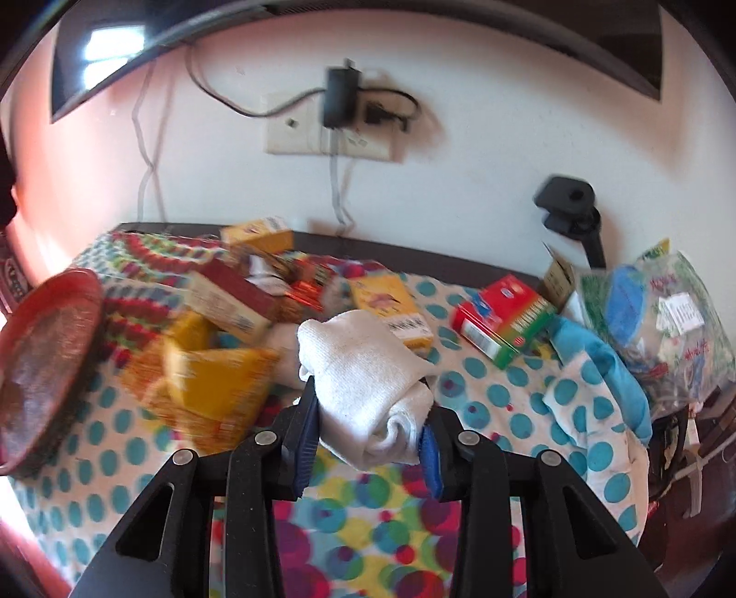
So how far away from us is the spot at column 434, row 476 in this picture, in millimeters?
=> Around 71 millimeters.
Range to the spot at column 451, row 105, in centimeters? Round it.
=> Around 25 centimeters.
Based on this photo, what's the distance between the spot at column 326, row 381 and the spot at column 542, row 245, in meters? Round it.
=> Around 0.38 meters.
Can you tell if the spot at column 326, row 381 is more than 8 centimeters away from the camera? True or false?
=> True.
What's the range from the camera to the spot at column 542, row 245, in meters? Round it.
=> Around 0.35 meters.
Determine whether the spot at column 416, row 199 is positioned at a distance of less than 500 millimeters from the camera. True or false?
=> True.
